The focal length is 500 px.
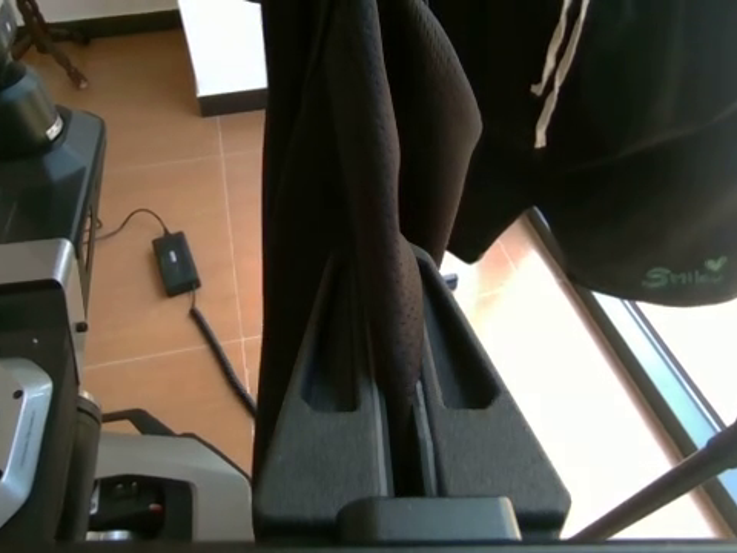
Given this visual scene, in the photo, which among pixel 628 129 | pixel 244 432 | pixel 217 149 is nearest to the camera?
pixel 628 129

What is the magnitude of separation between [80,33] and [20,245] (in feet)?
8.072

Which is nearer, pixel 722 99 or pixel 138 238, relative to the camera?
pixel 722 99

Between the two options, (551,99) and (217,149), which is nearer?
(551,99)

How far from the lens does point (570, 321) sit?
1370mm

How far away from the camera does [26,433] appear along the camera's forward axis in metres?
0.346

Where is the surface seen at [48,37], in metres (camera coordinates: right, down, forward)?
(-1.492, -1.115, 2.194)

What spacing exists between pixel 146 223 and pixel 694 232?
1493 millimetres

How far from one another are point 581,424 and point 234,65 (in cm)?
173.2

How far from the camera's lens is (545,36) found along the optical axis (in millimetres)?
496

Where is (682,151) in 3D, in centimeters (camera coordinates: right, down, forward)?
(30.9, -12.3, 49.9)

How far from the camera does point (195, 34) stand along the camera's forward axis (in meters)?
1.800

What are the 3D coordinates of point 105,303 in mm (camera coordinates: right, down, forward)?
(-758, 78, 1372)

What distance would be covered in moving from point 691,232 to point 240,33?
176.0 cm

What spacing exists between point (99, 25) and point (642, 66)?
263.0 centimetres

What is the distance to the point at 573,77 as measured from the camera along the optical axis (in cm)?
49.9

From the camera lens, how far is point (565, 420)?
3.905ft

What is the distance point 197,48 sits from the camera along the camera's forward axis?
6.009 feet

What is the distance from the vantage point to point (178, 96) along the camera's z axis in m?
2.056

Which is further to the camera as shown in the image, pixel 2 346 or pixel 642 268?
pixel 642 268

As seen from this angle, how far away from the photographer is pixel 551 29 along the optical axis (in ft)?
1.609

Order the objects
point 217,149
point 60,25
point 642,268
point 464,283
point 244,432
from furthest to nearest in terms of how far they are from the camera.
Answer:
point 60,25, point 217,149, point 464,283, point 244,432, point 642,268

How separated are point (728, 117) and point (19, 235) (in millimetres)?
667
